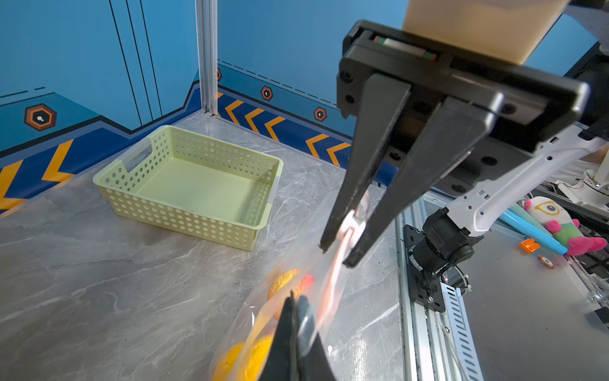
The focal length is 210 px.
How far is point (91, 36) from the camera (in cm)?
41.7
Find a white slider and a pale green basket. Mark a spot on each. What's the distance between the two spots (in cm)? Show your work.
White slider: pixel (354, 225), depth ≈ 10.4 cm
Pale green basket: pixel (181, 219), depth ≈ 37.8 cm
Gap in the image plane ≈ 23.7 cm
Depth gap = 37.8 − 10.4 = 27.4 cm
Distance = √(gap in the image plane² + depth gap²) = √(23.7² + 27.4²) = 36.2 cm
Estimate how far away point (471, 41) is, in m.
0.090
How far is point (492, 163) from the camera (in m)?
0.111
